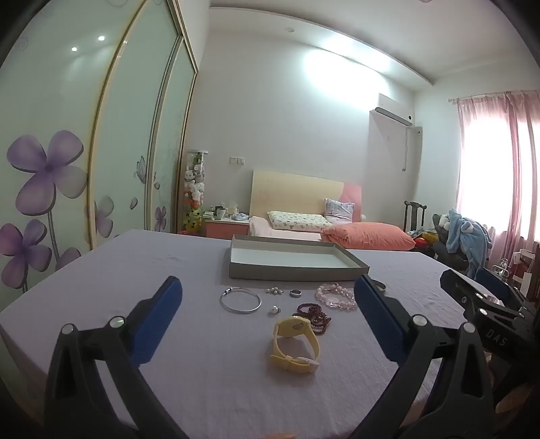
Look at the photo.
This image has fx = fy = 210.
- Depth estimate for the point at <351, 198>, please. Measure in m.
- 2.651 meters or so.
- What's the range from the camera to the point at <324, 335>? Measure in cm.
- Close to 26.3 centimeters.
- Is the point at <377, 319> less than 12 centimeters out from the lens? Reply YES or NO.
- YES
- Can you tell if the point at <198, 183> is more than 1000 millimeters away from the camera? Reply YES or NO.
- YES
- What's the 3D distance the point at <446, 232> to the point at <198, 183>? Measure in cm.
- ~283.7 centimeters
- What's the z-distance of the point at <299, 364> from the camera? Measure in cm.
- About 18.5 centimeters.
